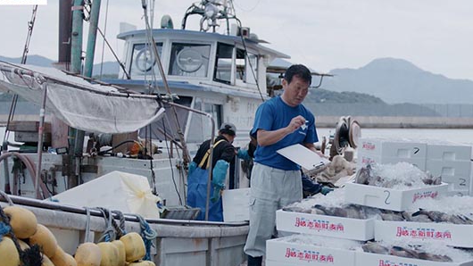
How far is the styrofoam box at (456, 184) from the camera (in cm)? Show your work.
Edge pixels: (441, 181), (468, 183)
Actual size: about 26.0 cm
Size in the image = sqrt((468 - 441)^2 + (183 - 181)^2) = 27 px
Focal length: about 710 px
Distance = focal length * actual size / size in the image = 710 * 26.0 / 27 = 683.7 cm
